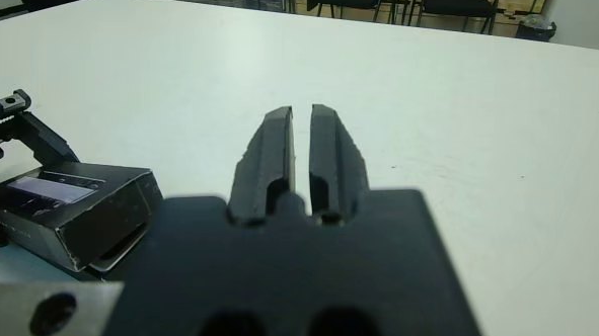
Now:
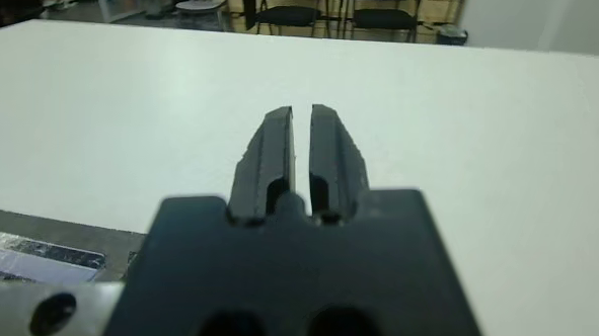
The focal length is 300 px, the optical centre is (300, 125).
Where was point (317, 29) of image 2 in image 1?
[381, 13]
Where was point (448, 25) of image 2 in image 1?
[533, 15]
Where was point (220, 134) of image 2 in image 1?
[263, 114]
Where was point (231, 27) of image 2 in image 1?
[294, 7]
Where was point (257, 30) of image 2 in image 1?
[319, 12]
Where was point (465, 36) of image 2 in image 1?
[552, 29]
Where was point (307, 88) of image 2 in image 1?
[356, 75]
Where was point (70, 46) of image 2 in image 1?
[142, 19]
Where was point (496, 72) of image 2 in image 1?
[578, 74]
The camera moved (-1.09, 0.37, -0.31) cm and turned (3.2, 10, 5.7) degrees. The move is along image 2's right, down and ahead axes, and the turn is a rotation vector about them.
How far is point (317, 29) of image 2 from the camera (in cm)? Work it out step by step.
Same point in image 1: (381, 13)
Lens distortion: small
Corrected for the turn = (381, 13) rotated by (-3.2, -10, -5.7) degrees = (316, 30)
Disparity in x = 316 − 317 = -1 px, too small to triangulate
Depth ≈ 278.2 cm
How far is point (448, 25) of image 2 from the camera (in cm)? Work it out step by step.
Same point in image 1: (533, 15)
Lens distortion: small
Corrected for the turn = (533, 15) rotated by (-3.2, -10, -5.7) degrees = (446, 27)
Disparity in x = 446 − 448 = -2 px, too small to triangulate
Depth ≈ 264.1 cm
